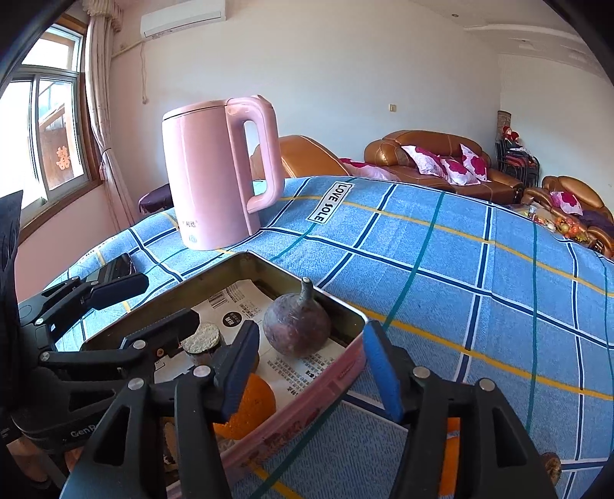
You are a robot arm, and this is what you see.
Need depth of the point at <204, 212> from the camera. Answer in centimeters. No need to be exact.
Maybe 30 centimeters.

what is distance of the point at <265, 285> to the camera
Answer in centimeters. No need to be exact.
24 centimeters, roughly.

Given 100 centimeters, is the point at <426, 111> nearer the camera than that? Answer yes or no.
No.

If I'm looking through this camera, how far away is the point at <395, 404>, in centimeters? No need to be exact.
It's 6 centimeters away.

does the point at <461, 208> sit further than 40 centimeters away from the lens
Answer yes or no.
No.

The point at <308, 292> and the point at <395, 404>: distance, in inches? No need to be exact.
About 4 inches, straight-line.

